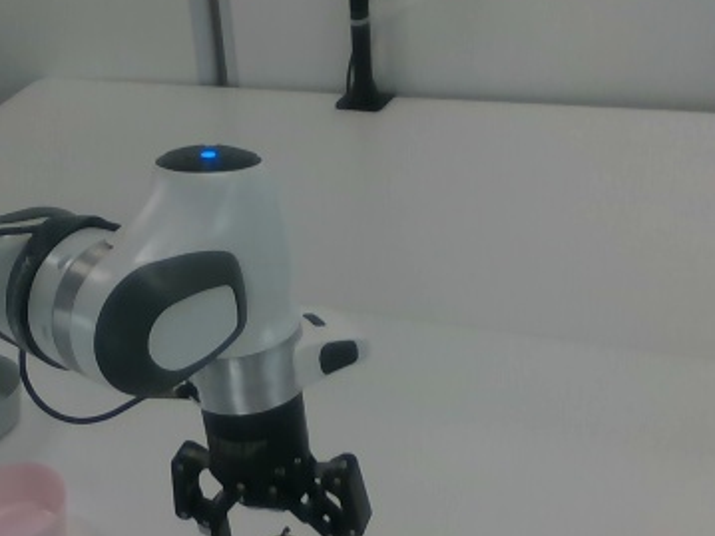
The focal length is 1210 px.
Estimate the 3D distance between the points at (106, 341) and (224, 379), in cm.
12.2
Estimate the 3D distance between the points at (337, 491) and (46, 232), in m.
0.282
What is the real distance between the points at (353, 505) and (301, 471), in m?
0.045
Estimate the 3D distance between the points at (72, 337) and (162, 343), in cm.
5.6
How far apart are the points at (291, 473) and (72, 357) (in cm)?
21.4
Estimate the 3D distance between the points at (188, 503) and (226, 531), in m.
0.045
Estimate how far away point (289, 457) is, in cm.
86.4
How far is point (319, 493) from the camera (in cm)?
90.9
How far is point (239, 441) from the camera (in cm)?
85.1
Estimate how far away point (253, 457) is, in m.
0.855
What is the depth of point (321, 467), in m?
0.881
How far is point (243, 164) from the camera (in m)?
0.760
